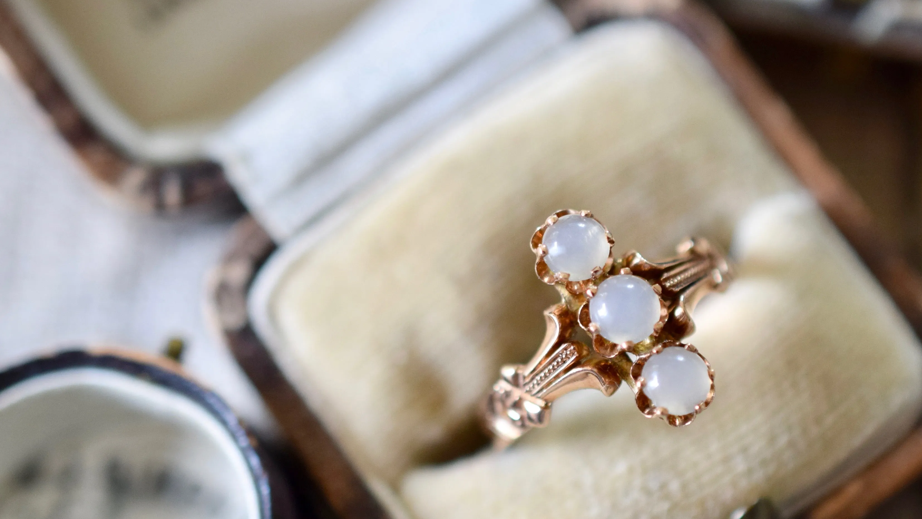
the white cabochon stone located at [625, 308] ↔ the spot at pixel [600, 70] distance:
3 cm.
camera range to the three-stone ring located at [610, 329]:
9 cm.
distance from camera to the white cabochon stone located at [625, 308]:
9 cm.
direct distance the three-stone ring located at [610, 329]–the spot at pixel [800, 380]:
2 cm.
the pale velvet cushion camera distance:
10 cm.
farther from viewpoint the spot at pixel [617, 335] vs the spot at pixel [459, 77]:
The spot at pixel [459, 77].
viewer distance to the spot at pixel [800, 380]:
10 cm.
